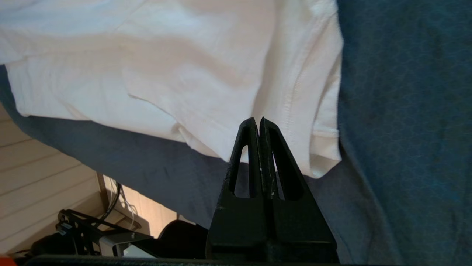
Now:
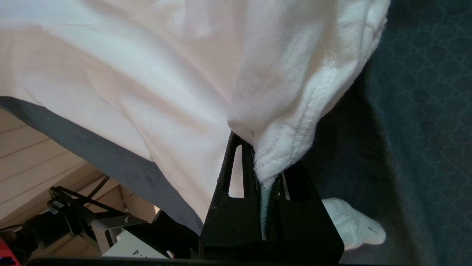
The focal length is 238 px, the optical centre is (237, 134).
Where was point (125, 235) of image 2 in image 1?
[131, 248]
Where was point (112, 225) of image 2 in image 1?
[119, 241]
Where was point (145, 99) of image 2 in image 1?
[173, 94]
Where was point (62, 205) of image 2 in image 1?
[70, 227]
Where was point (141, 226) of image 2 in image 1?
[147, 241]
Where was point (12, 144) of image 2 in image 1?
[17, 180]
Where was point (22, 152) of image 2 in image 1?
[25, 188]
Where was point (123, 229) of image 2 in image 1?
[130, 244]
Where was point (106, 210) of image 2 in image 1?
[113, 228]
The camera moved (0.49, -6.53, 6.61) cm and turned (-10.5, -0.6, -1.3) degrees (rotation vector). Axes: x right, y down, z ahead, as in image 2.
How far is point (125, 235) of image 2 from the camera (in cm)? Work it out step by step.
In image 1: (131, 248)
Lens distortion: small
Without the rotation = (131, 248) rotated by (10.5, 0.6, 1.3) degrees = (139, 196)
Disparity in y = 196 - 235 = -39 px
Pixels from centre = 196 - 134 = 62 px
Depth = (focal length × move down - pixels from centre × move ahead) / disparity = (238 × (-6.53) - 62 × 6.61) / (-39) = (-1554.14 - 409.82) / (-39) = -1963.96 / (-39) = 50.4 cm
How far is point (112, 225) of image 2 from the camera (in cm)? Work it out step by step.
In image 1: (119, 241)
Lens distortion: small
Without the rotation = (119, 241) rotated by (10.5, 0.6, 1.3) degrees = (127, 189)
Disparity in y = 189 - 225 = -36 px
Pixels from centre = 189 - 134 = 55 px
Depth = (focal length × move down - pixels from centre × move ahead) / disparity = (238 × (-6.53) - 55 × 6.61) / (-36) = (-1554.14 - 363.55) / (-36) = -1917.69 / (-36) = 53.3 cm
